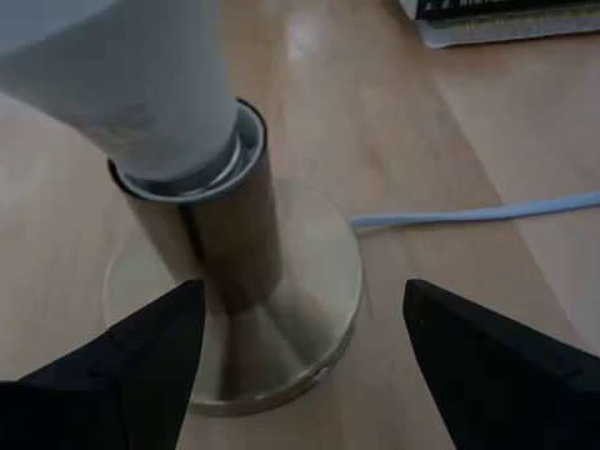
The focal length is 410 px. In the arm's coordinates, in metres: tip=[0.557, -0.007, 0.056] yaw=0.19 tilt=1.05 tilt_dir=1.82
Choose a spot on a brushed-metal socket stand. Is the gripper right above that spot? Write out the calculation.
Brushed-metal socket stand: pixel (296, 291)
Going straight down, the gripper lands at: (309, 353)
Offset right in the image ~ -0.003 m
Offset up in the image ~ 0.023 m
Image right, in the arm's axes = (cos(yaw), sin(yaw)) = (cos(0.19), sin(0.19)) = (0.982, 0.189)
Image up, in the arm's axes = (-sin(yaw), cos(yaw)) = (-0.189, 0.982)
Move = offset right * image right + offset up * image up = -0.003 * (0.982, 0.189) + 0.023 * (-0.189, 0.982) = (-0.007, 0.022) m
Target = tip + move = (0.557, -0.007) + (-0.007, 0.022) = (0.550, 0.015) m
Distance to move = sqrt((-0.007)**2 + 0.022**2) = 0.023 m
Lined up (within 0.02 m)? 0.023 >= 0.02, so no
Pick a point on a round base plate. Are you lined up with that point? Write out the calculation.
Round base plate: pixel (274, 345)
Going straight down, the gripper lands at: (309, 353)
Offset right in the image ~ -0.012 m
Offset up in the image ~ 0.003 m
Image right, in the arm's axes = (cos(yaw), sin(yaw)) = (cos(0.19), sin(0.19)) = (0.982, 0.189)
Image up, in the arm's axes = (-sin(yaw), cos(yaw)) = (-0.189, 0.982)
Move = offset right * image right + offset up * image up = -0.012 * (0.982, 0.189) + 0.003 * (-0.189, 0.982) = (-0.012, 0.001) m
Target = tip + move = (0.557, -0.007) + (-0.012, 0.001) = (0.545, -0.006) m
Distance to move = sqrt((-0.012)**2 + 0.001**2) = 0.012 m
Lined up (within 0.02 m)? 0.012 < 0.02, so yes
